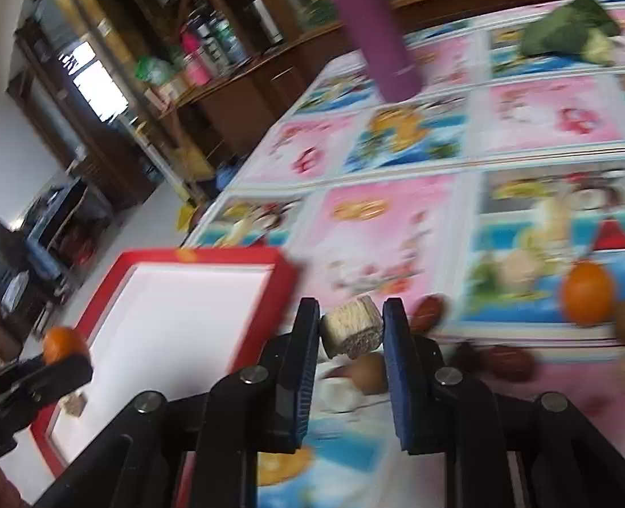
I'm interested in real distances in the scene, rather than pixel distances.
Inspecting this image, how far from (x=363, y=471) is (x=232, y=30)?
5.523 feet

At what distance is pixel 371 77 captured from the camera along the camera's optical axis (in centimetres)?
38.3

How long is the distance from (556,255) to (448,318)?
0.247ft

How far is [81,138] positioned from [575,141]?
403.4 cm

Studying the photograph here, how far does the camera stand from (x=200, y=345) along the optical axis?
26.5cm

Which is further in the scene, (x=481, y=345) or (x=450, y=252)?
(x=450, y=252)

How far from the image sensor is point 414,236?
0.24 m

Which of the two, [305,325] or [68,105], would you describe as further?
[68,105]

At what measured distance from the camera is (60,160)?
12.417ft

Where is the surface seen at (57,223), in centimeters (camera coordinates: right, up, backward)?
(-256.0, 22.7, -282.2)

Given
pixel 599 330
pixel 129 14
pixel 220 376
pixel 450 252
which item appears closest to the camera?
pixel 599 330

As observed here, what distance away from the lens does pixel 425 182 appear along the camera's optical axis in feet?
0.88

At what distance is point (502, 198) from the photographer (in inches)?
8.46

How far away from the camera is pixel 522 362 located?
0.13 m

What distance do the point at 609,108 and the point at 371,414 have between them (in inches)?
12.13

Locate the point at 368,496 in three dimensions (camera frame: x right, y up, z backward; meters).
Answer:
(0.024, -0.121, -0.141)

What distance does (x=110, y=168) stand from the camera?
10.594 feet

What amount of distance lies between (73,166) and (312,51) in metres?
3.90

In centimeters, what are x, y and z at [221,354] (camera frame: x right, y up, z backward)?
(-6.8, -7.5, -25.0)

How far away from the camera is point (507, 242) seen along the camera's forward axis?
0.634 feet

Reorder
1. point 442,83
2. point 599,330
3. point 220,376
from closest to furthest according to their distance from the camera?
point 599,330, point 220,376, point 442,83

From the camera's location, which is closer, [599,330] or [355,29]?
[599,330]

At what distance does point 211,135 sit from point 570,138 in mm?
2169
